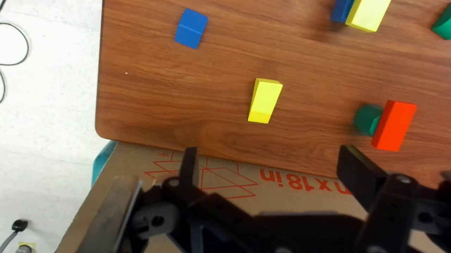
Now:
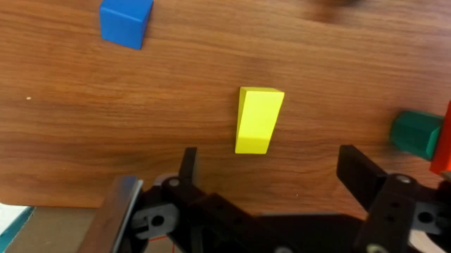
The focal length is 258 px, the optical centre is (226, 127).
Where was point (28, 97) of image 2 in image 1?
[126, 72]
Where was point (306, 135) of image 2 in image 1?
[296, 114]
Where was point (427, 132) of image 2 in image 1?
[370, 118]
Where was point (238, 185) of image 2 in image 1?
[248, 142]
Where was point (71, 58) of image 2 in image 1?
[154, 51]
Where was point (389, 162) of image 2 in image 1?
[352, 138]
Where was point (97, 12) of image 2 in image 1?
[174, 25]
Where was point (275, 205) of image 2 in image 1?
[271, 158]
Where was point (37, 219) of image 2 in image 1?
[123, 147]
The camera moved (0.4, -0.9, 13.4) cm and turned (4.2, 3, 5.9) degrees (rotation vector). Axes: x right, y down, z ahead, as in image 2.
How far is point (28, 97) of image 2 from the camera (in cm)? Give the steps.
Same point in image 1: (126, 72)
Lens distortion: small
Without the rotation = (126, 72) rotated by (-4.2, -3, -5.9) degrees = (107, 102)
Disparity in x = 107 - 28 = 79 px
Pixels from centre = 107 - 226 = -119 px
Depth = (focal length · move right - pixels from centre · move ahead) / disparity = (258 · 0.4 - (-119) · 13.4) / 79 = (103.2 - (-1594.6)) / 79 = 1697.8 / 79 = 21.5 cm
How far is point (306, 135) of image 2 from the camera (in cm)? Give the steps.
Same point in image 1: (296, 114)
Lens distortion: small
Without the rotation = (296, 114) rotated by (-4.2, -3, -5.9) degrees = (281, 127)
Disparity in x = 281 - 306 = -25 px
Pixels from centre = 281 - 226 = 55 px
Depth = (focal length · move right - pixels from centre · move ahead) / disparity = (258 · 0.4 - 55 · 13.4) / (-25) = (103.2 - 737) / (-25) = -633.8 / (-25) = 25.4 cm
